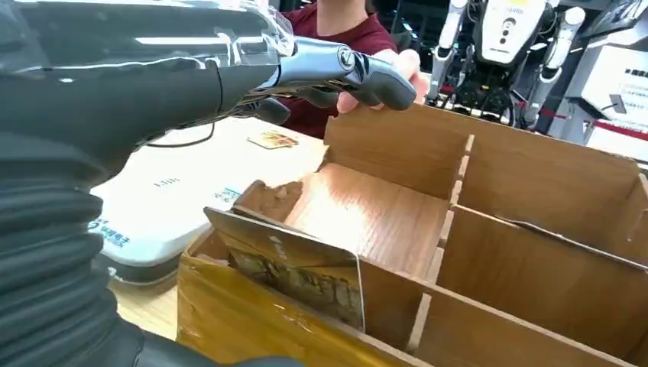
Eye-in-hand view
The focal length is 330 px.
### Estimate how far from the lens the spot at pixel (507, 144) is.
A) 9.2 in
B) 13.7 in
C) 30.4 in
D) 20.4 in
A)

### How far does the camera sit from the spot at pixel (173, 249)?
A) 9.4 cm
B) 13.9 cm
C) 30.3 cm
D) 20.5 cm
D)

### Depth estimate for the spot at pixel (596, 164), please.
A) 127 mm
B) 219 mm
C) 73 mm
B)

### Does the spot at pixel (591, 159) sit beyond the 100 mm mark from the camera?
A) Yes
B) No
A)

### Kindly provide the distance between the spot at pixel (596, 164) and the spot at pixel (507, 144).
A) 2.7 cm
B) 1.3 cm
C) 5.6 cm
C)

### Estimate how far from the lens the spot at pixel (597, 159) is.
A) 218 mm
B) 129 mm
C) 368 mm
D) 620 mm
A)

